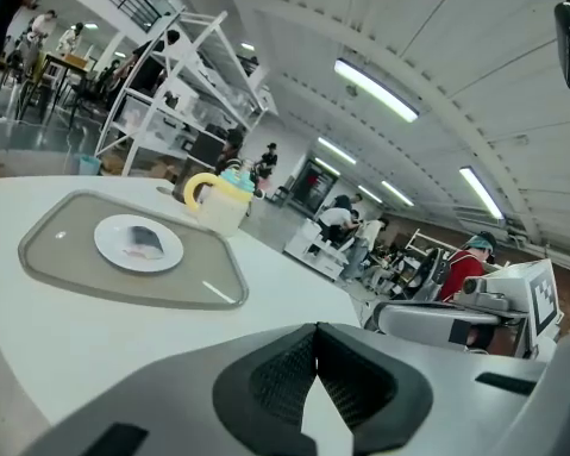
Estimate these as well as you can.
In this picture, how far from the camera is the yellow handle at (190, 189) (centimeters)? It's 45.0 centimeters away.
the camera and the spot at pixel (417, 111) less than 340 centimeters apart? Yes
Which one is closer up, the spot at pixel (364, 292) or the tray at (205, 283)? The tray at (205, 283).
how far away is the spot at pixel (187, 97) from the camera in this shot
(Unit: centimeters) Estimated at 196.9 centimeters.
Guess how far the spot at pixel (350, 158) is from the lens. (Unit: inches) The spot at pixel (350, 158) sits about 173.4 inches away.
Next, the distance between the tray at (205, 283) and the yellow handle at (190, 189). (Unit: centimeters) 26.5 centimeters or so.
